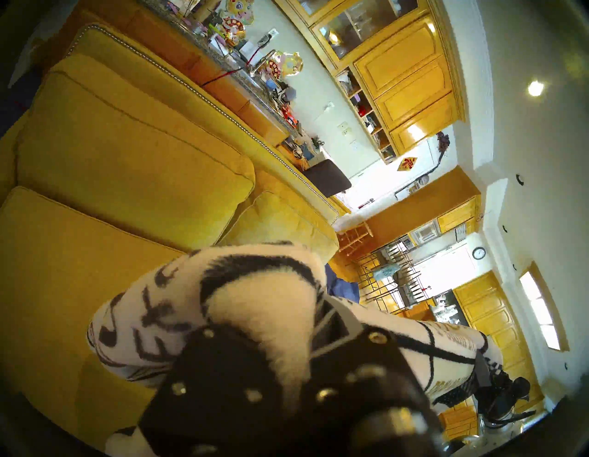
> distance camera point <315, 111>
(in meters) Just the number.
2.24
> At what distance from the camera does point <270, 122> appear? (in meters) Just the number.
1.59
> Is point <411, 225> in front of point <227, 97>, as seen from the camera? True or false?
False.
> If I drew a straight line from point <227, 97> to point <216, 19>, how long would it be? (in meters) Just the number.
0.73
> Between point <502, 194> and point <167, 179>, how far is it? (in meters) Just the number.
4.10
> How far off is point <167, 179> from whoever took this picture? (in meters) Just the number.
0.55
